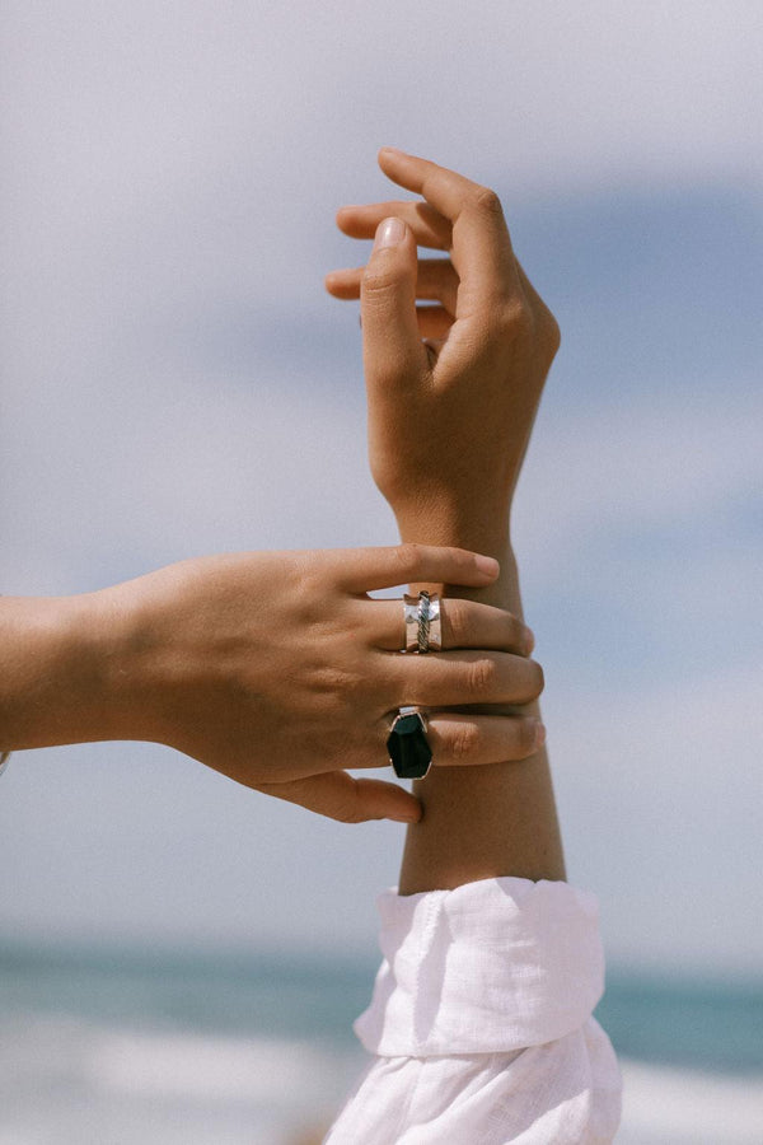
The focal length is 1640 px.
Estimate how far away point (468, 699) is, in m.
0.656
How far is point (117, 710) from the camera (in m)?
0.623
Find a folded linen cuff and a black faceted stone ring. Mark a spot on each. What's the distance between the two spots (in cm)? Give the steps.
Folded linen cuff: at (482, 970), depth ≈ 62.2 cm
Black faceted stone ring: at (410, 744), depth ≈ 64.4 cm
Difference in the image plane ≈ 8.7 cm
Depth difference = 64.4 - 62.2 = 2.2 cm
Straight-line distance = √(difference in the image plane² + depth difference²) = √(8.7² + 2.2²) = 9.0 cm
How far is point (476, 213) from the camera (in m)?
0.712
